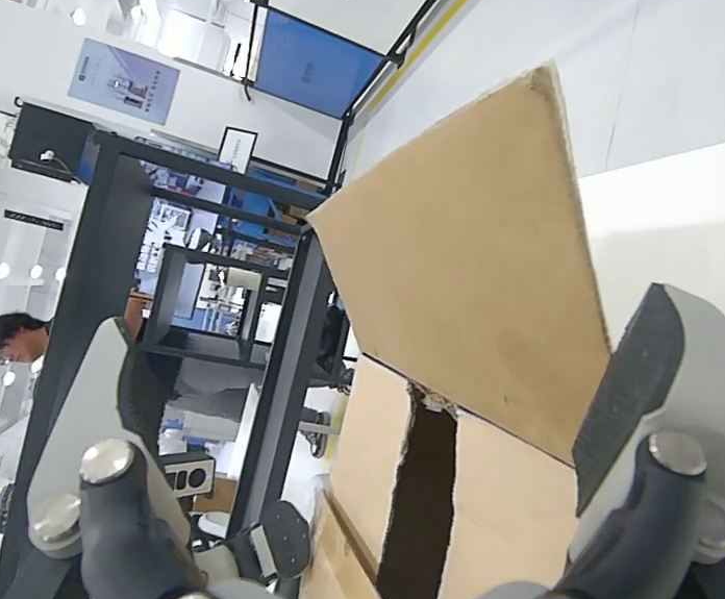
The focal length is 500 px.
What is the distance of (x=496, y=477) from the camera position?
0.208 meters

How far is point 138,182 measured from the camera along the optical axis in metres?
0.814

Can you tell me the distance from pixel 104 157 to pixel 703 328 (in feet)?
2.371

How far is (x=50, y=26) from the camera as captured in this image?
9.542 ft

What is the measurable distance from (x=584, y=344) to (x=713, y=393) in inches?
2.12

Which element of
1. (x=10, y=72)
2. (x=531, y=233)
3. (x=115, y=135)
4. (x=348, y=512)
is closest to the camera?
(x=531, y=233)

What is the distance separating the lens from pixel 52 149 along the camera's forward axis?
305.2cm

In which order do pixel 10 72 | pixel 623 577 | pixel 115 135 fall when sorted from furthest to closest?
pixel 10 72, pixel 115 135, pixel 623 577

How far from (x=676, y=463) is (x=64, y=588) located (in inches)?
3.54

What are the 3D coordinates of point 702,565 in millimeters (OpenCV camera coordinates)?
(53, 42, 75)

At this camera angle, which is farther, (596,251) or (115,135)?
(115,135)

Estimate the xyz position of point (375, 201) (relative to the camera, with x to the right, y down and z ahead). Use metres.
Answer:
(0.006, -0.046, 0.247)

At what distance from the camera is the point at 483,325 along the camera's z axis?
180mm

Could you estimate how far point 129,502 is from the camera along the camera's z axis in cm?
7.7

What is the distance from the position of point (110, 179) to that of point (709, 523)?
0.754 m

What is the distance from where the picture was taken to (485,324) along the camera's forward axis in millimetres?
178

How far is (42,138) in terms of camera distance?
9.884 feet

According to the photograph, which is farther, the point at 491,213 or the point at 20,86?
the point at 20,86

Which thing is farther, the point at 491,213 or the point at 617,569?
the point at 491,213

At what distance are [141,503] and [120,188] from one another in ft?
2.471

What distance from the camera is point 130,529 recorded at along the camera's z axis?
0.073 m

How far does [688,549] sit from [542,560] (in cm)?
12.0

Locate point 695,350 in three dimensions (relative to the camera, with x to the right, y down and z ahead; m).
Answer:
(0.053, 0.009, 0.077)
